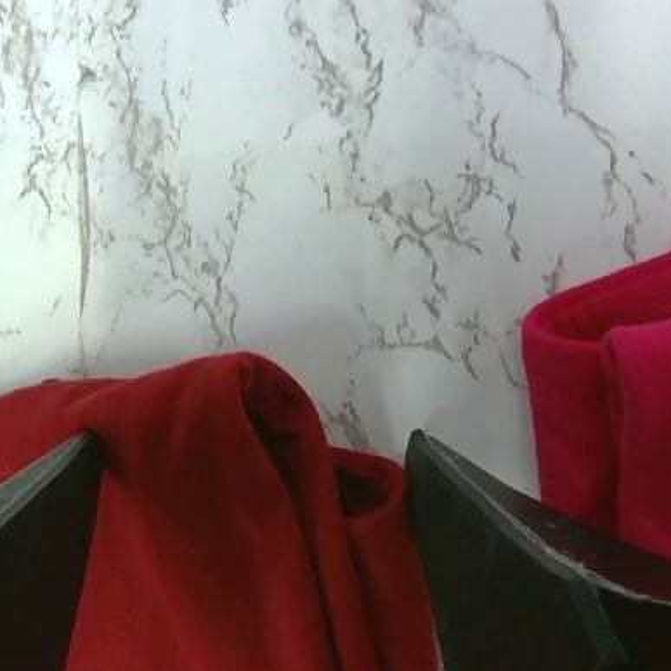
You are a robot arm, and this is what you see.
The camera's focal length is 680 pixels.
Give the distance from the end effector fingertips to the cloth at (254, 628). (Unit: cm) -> ~3.7cm
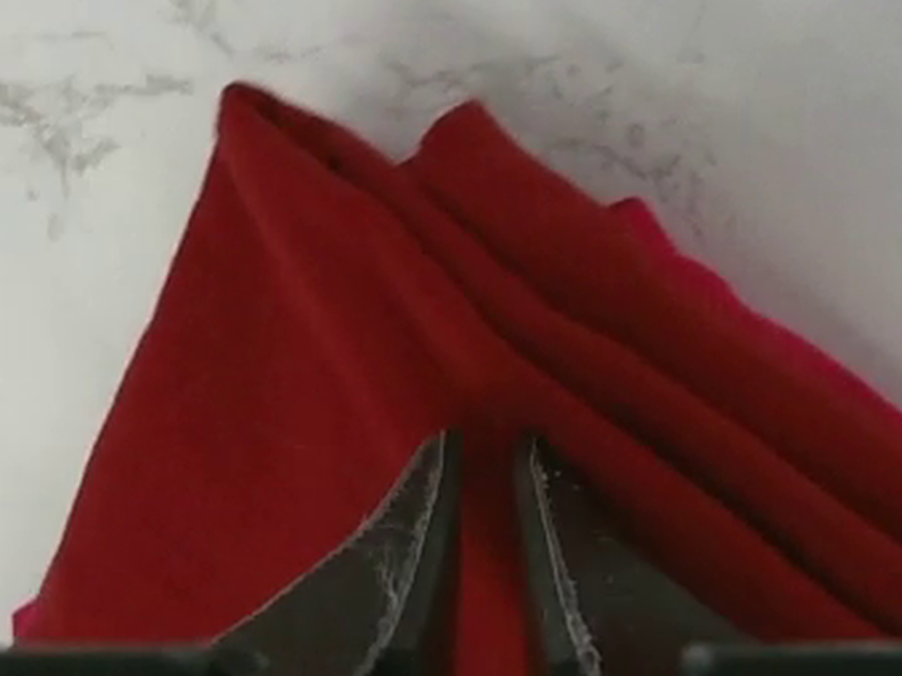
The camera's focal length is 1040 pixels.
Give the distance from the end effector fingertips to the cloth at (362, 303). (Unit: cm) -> ~3.4cm
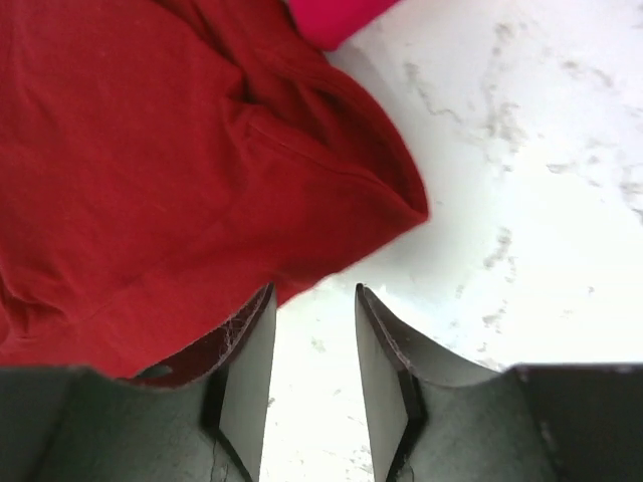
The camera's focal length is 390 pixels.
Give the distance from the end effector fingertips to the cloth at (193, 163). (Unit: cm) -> ~8.2cm
